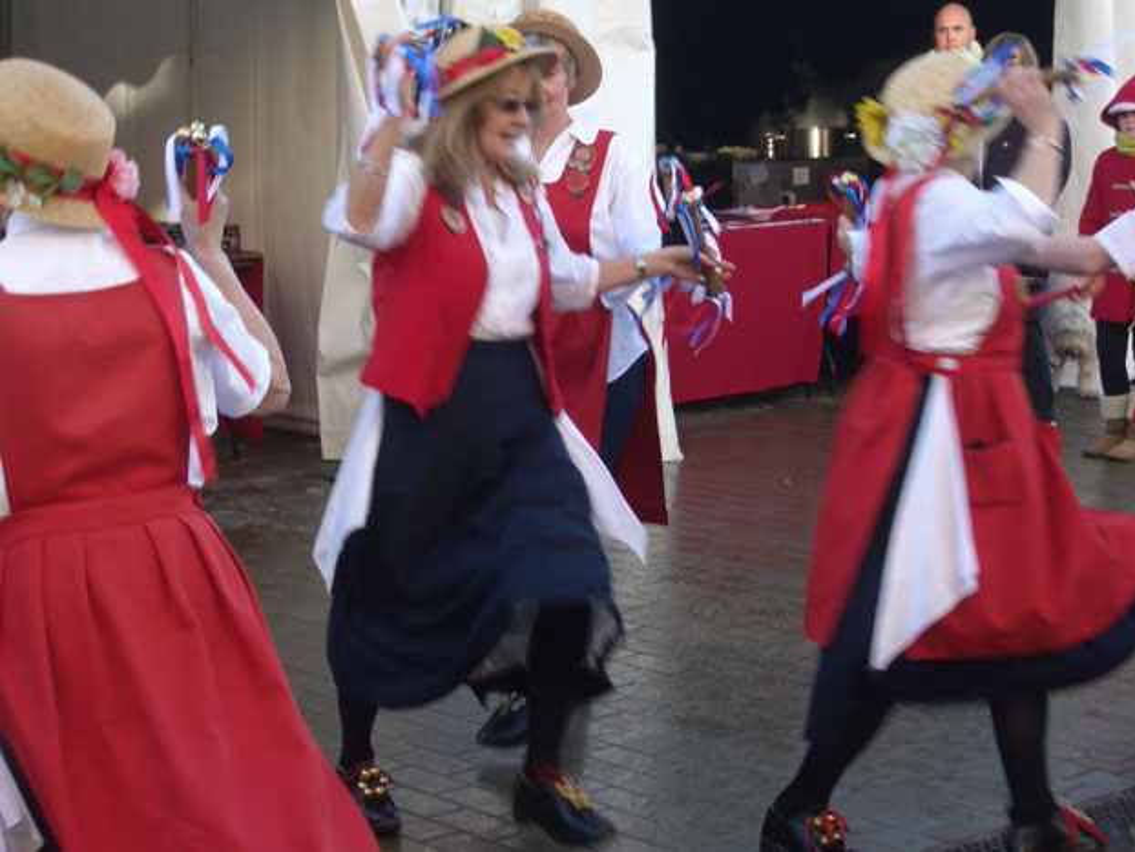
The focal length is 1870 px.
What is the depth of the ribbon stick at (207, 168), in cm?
347.9
